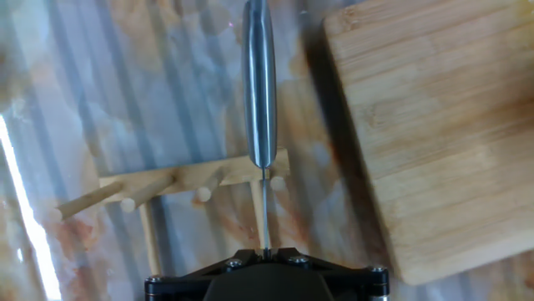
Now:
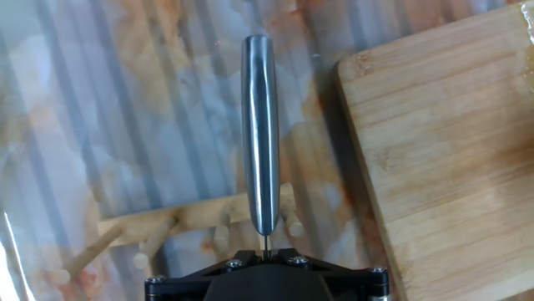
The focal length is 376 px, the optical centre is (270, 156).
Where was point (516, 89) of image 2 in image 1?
[509, 43]
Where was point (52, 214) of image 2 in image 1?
[51, 167]
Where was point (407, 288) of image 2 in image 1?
[395, 245]
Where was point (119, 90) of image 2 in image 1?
[113, 48]
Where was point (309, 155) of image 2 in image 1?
[297, 112]
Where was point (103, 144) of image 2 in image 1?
[97, 100]
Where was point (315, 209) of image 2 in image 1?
[303, 167]
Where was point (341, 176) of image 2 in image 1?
[330, 134]
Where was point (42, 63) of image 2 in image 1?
[42, 23]
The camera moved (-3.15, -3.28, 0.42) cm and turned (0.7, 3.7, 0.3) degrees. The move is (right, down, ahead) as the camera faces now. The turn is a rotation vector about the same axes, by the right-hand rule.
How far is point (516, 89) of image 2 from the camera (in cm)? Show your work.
In image 1: (509, 43)
Lens distortion: small
With the camera's turn undone = (509, 43) rotated by (-0.7, -3.7, -0.3) degrees = (475, 51)
Disparity in x = 475 − 516 = -41 px
Pixels from centre = 475 − 270 = 205 px
Depth = (focal length × move right − pixels from centre × move ahead) ÷ disparity = (376 × (-3.15) − 205 × 0.42) ÷ (-41) = (-1184.4 − 86.1) ÷ (-41) = -1270.5 ÷ (-41) = 31.0 cm
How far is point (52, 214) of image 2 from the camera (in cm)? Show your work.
In image 1: (51, 167)
Lens distortion: small
With the camera's turn undone = (51, 167) rotated by (-0.7, -3.7, -0.3) degrees = (17, 173)
Disparity in y = 173 − 214 = -41 px
Pixels from centre = 173 − 156 = 17 px
Depth = (focal length × move down − pixels from centre × move ahead) ÷ disparity = (376 × (-3.28) − 17 × 0.42) ÷ (-41) = (-1233.28 − 7.14) ÷ (-41) = -1240.42 ÷ (-41) = 30.3 cm
